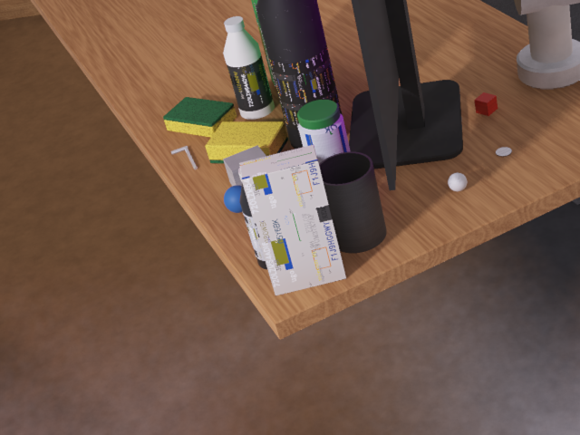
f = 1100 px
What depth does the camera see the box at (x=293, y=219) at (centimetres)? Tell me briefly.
Maybe 135 centimetres.
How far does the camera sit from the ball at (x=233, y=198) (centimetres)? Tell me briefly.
156 centimetres, roughly.
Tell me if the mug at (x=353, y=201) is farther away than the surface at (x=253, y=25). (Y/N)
N
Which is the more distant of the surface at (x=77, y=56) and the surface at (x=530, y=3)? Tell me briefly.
Probably the surface at (x=77, y=56).
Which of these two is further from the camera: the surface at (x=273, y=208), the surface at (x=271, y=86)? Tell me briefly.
The more distant is the surface at (x=271, y=86).
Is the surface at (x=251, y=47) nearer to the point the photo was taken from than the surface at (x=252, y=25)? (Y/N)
Y
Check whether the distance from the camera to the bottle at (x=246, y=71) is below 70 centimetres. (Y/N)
N
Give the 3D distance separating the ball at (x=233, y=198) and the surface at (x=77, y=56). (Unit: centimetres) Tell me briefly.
Close to 74 centimetres.
